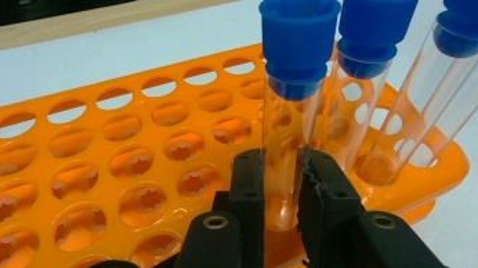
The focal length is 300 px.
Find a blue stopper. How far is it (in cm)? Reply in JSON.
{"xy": [299, 22], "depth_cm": 5.3}
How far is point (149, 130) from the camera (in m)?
0.136
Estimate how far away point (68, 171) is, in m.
0.124
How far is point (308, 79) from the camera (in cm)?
6.1
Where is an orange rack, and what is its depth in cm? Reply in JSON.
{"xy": [94, 162], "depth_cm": 12.5}
